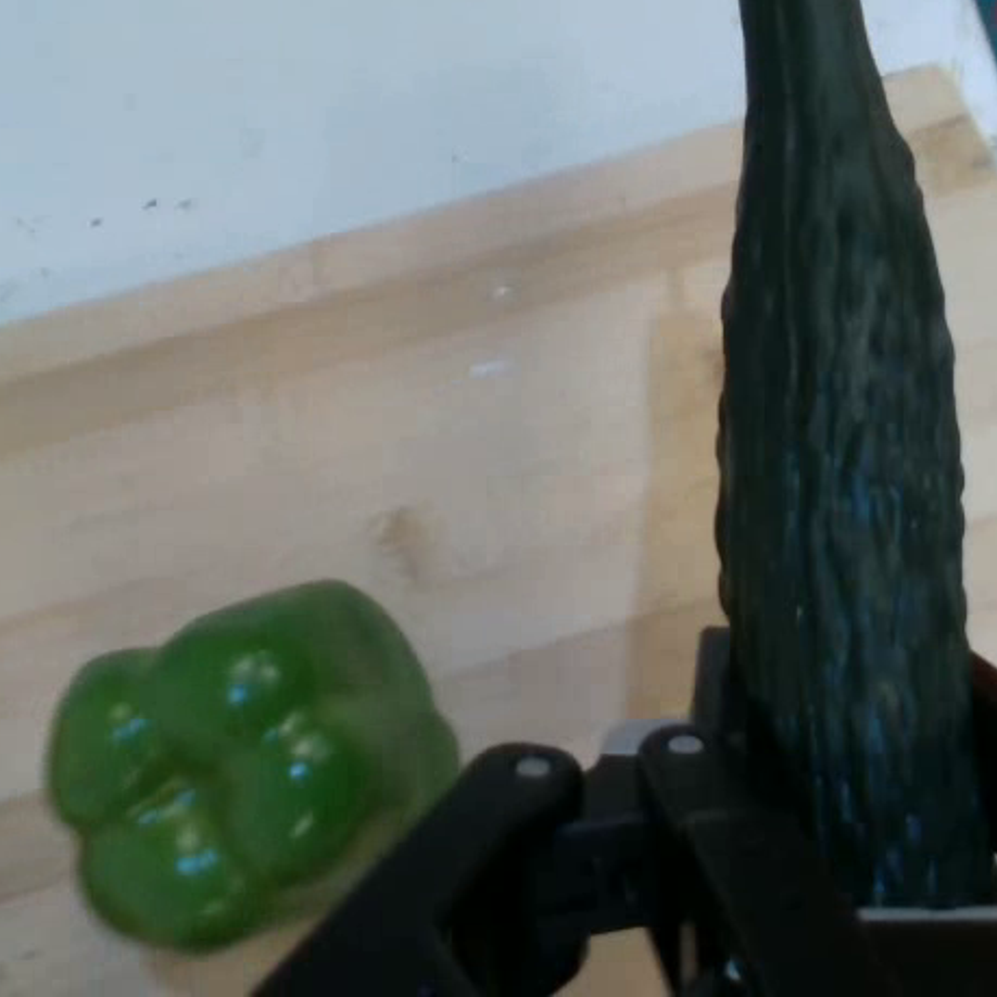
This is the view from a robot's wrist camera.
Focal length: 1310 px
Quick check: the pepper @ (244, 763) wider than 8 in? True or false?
False
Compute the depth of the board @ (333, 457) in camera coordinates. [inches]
14.1
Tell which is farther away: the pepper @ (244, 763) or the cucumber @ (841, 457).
pepper
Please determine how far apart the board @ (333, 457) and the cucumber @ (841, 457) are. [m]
0.231
